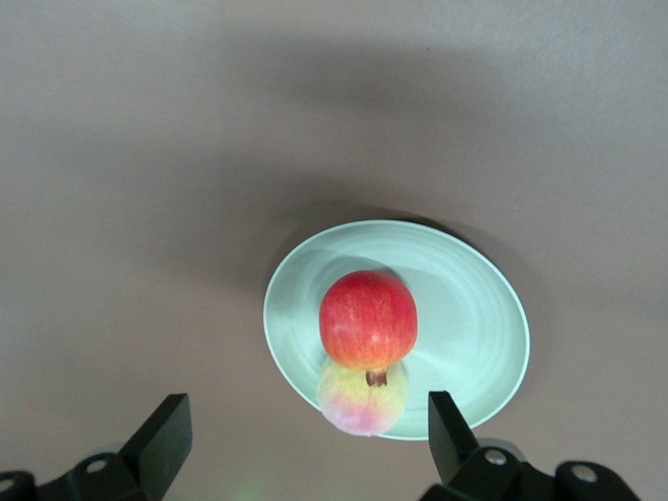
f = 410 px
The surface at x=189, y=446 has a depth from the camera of 147mm.
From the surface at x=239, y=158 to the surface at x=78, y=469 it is 267mm.
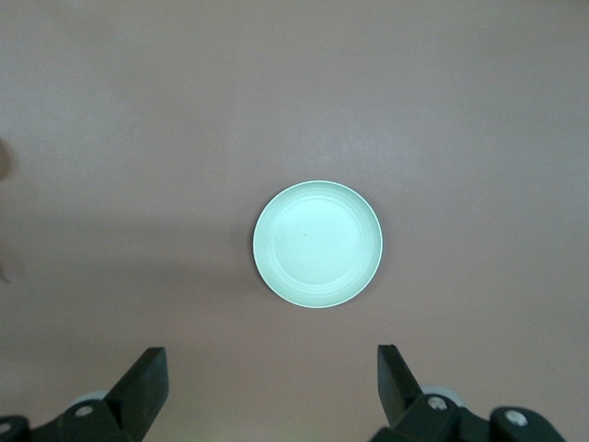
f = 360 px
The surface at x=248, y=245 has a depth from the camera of 642mm.
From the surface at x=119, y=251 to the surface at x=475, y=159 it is 655mm.
